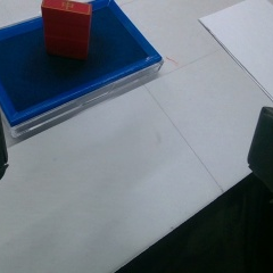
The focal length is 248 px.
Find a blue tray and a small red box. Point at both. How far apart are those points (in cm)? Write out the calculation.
Blue tray: pixel (34, 74), depth: about 18.6 cm
Small red box: pixel (65, 27), depth: about 17.4 cm
Gap across the image: about 3.9 cm
Depth gap = 18.6 - 17.4 = 1.2 cm
Distance = sqrt(gap across the image^2 + depth gap^2) = sqrt(3.9^2 + 1.2^2) = 4.1 cm
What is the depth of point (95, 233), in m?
0.158
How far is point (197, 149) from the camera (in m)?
0.195
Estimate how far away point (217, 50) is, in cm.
24.4
